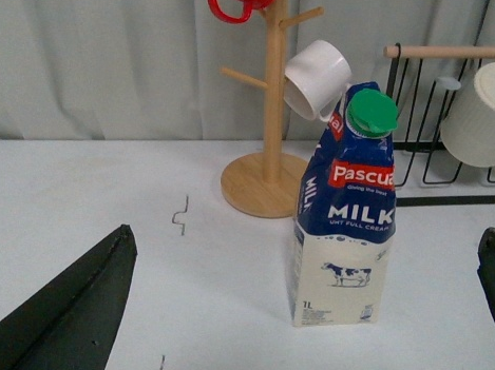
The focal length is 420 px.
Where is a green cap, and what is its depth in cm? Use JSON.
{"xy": [372, 110], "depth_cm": 26.6}
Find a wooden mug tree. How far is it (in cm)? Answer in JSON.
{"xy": [259, 182], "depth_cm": 52.4}
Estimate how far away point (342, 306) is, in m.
0.352
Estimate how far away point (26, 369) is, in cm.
6.2
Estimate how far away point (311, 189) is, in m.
0.315
